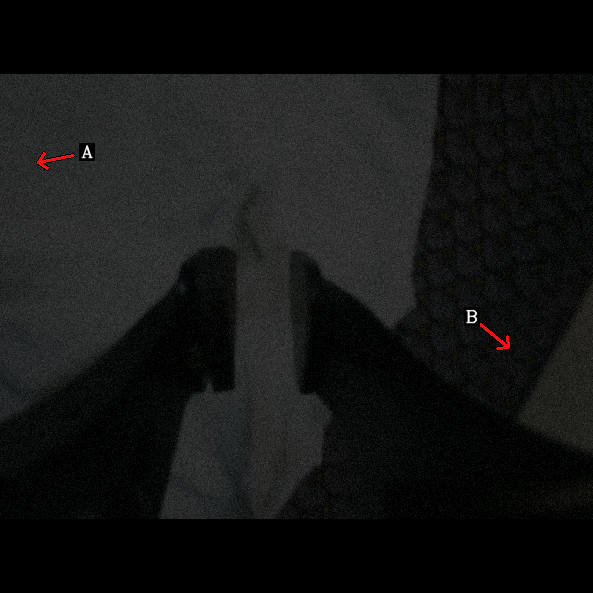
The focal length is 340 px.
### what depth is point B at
About 12.2 in

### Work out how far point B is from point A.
About 14.3 in

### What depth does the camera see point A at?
About 6.3 in

